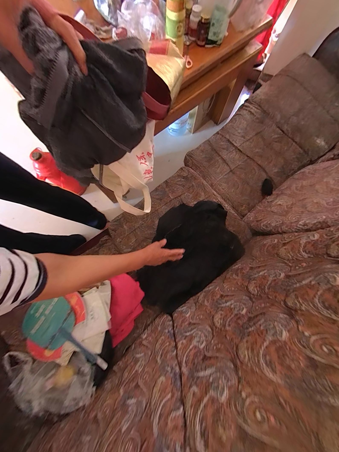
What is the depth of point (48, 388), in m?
0.480
